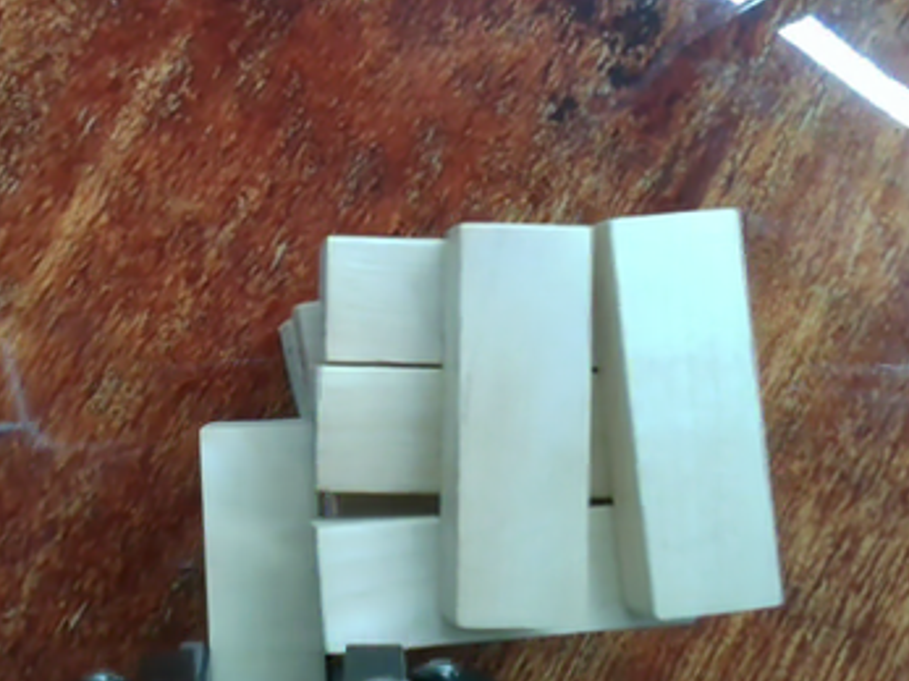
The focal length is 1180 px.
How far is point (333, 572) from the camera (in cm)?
23.0
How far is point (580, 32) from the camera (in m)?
0.33
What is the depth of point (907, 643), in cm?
33.4
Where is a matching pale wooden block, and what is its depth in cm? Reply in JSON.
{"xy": [677, 331], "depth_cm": 22.3}
